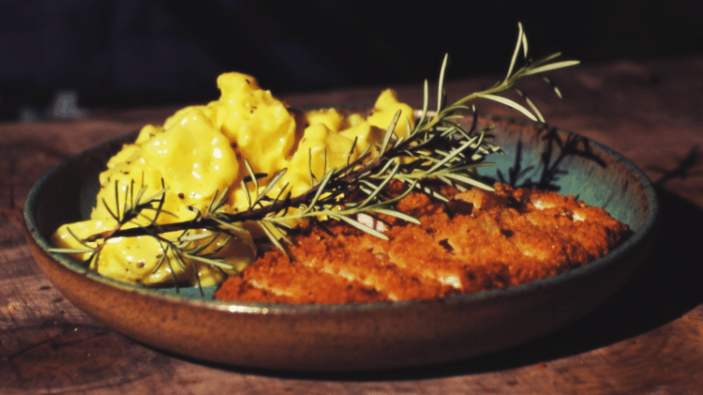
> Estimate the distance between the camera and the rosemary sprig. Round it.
About 14in
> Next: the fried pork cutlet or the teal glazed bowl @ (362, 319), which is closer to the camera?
The teal glazed bowl
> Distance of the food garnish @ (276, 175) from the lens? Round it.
About 14in
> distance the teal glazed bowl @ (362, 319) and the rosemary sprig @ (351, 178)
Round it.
About 3in
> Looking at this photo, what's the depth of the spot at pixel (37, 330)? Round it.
About 14in
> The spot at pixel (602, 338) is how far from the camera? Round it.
About 14in
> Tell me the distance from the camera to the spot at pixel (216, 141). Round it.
About 15in
